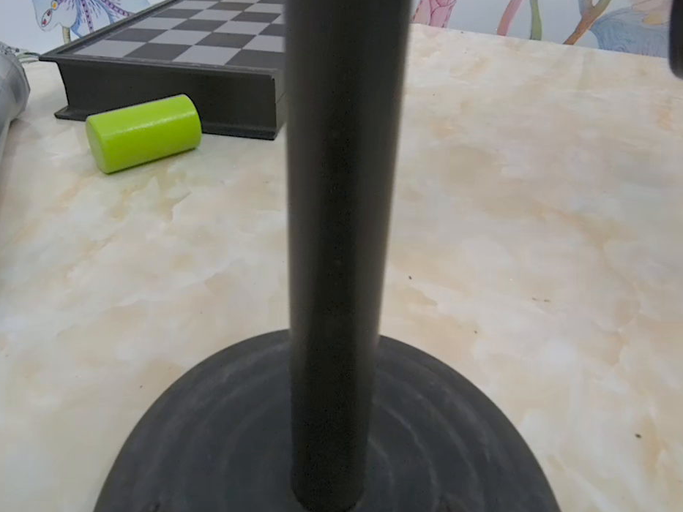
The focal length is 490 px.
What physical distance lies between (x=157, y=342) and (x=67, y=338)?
0.033 m

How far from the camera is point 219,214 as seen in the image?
23.9 centimetres

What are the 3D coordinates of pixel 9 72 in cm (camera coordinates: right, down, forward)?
(-20.9, -10.8, 29.2)

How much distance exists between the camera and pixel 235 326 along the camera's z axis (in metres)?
0.181

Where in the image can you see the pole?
[337, 202]

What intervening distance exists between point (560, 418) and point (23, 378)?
0.568ft

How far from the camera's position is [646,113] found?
1.191ft

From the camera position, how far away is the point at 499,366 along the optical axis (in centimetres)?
17.4

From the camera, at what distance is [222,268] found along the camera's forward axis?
207mm

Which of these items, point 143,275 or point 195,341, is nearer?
point 195,341

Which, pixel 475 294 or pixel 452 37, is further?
pixel 452 37

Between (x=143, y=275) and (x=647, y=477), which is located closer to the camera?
(x=647, y=477)

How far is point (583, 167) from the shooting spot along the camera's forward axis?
11.59 inches

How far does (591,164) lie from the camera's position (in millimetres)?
299

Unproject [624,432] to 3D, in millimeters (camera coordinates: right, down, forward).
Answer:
(84, 50, 156)

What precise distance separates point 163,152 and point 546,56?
1.210 feet

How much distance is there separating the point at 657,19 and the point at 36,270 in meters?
0.600

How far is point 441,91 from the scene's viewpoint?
38.8 centimetres
